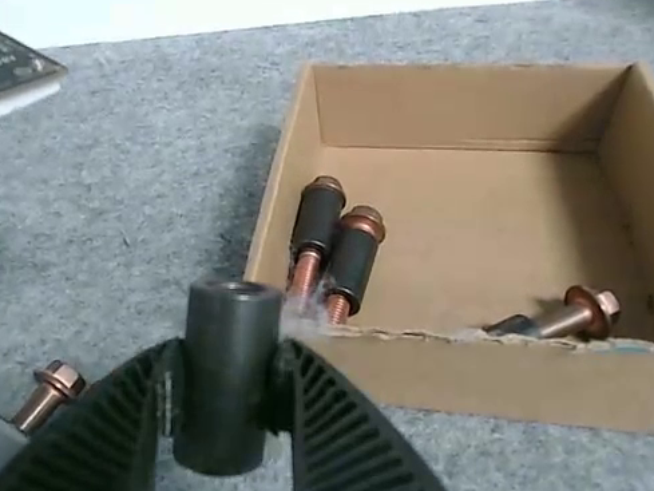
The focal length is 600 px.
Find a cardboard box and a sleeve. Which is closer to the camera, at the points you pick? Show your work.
Cardboard box: pixel (455, 380), depth ≈ 19.3 cm
Sleeve: pixel (221, 321), depth ≈ 11.8 cm
Compare the depths: 11.8 < 19.3
Closer to the camera: sleeve
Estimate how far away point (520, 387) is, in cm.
18.9
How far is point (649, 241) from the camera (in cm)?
23.9
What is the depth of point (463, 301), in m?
0.242
